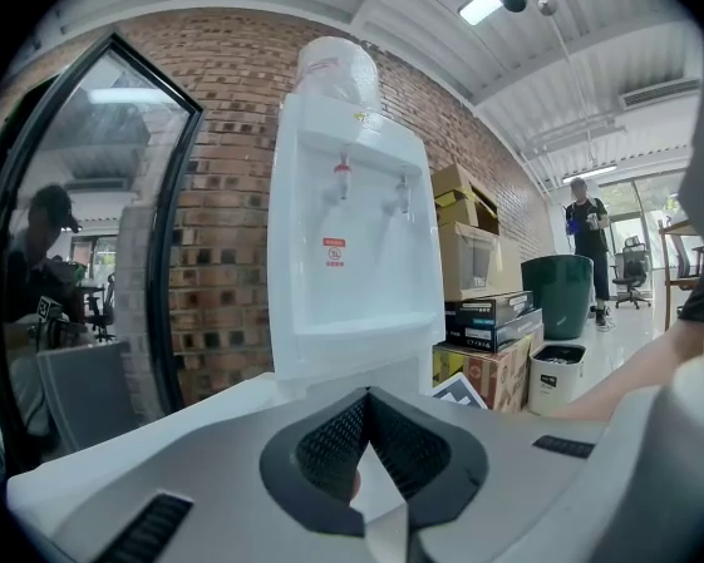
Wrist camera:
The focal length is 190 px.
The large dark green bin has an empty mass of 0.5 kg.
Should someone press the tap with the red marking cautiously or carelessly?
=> Cautiously
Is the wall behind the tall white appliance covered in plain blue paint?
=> No, it is a brick wall.
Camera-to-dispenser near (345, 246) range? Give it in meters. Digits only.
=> 0.285
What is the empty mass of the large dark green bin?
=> 0.5 kg
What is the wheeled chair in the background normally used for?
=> Sitting at a desk
